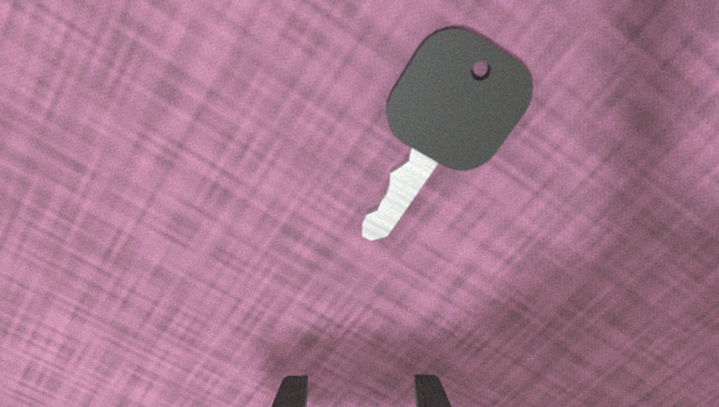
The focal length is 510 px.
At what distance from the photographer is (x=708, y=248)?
0.409 ft

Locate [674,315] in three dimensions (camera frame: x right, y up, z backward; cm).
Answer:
(8.2, -2.9, -13.3)

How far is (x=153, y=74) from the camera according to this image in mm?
109

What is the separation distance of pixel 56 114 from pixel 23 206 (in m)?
0.027

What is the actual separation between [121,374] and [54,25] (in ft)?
0.311

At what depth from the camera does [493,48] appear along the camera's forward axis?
0.102m

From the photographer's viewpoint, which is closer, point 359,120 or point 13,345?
point 359,120

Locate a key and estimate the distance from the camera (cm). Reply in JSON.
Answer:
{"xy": [448, 114], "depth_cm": 10.8}

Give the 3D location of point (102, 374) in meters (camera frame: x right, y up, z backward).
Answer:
(-0.073, -0.049, -0.147)

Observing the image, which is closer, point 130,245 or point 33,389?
point 130,245

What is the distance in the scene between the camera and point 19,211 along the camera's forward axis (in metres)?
0.125

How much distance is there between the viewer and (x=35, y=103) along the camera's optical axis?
0.370ft

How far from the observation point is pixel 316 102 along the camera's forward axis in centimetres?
11.1

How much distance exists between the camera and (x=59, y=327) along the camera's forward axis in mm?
140

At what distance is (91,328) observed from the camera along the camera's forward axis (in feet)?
0.458

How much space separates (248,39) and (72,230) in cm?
6.6
